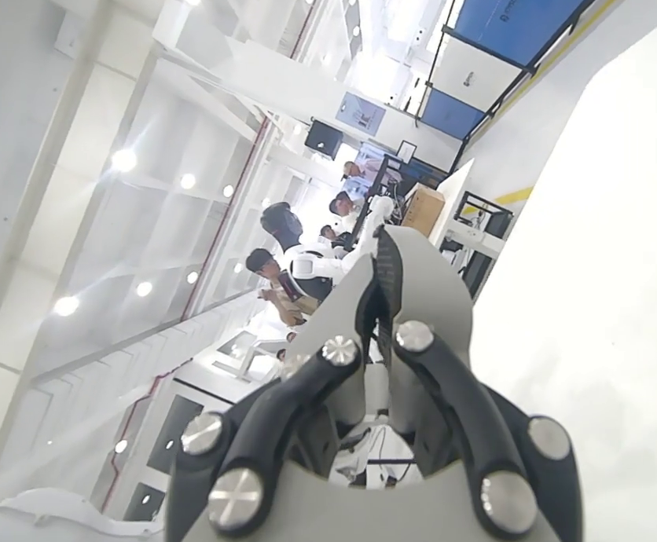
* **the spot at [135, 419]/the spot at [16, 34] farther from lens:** The spot at [135, 419]
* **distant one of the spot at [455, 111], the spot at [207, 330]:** The spot at [207, 330]
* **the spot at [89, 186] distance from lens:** 2.96 m
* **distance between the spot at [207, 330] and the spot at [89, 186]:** 3.14 m
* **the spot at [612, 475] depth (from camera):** 0.21 m
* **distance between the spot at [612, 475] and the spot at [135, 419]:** 5.88 m
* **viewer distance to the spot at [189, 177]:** 4.46 m
